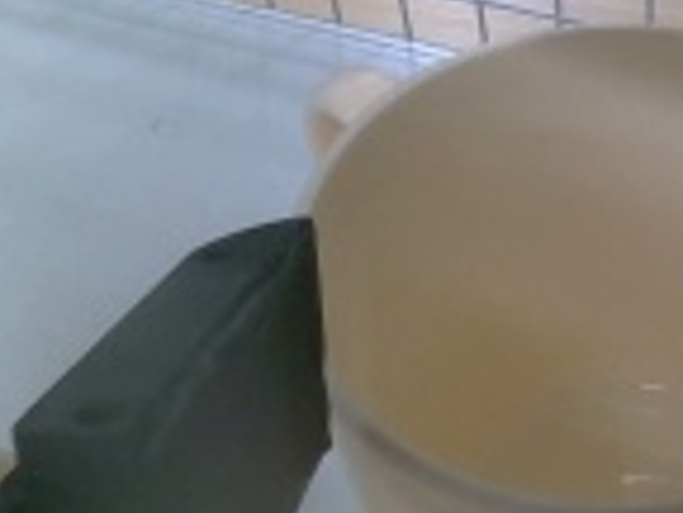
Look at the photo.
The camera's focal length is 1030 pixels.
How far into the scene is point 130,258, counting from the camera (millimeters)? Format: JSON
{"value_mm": 274}
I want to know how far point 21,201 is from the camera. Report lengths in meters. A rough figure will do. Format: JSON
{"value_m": 0.30}
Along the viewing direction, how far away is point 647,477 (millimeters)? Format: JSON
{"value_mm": 184}
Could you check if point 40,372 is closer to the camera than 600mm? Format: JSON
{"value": true}
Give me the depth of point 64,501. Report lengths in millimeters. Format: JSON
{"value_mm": 72}
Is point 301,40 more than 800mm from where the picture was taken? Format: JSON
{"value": false}
